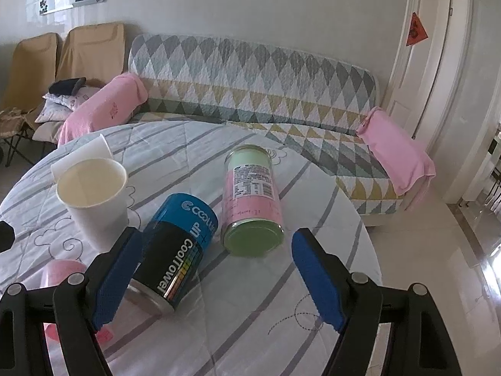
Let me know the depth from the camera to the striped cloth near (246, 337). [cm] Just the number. 17.6
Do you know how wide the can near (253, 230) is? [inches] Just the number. 2.4
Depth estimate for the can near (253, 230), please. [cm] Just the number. 22.0
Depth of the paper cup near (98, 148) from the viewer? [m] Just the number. 0.280
